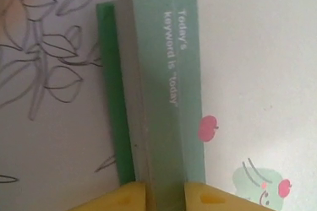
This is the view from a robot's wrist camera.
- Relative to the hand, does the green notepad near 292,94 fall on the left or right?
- For the green notepad near 292,94, it's right.
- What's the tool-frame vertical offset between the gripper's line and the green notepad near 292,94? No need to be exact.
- Target offset 0.02 metres up.
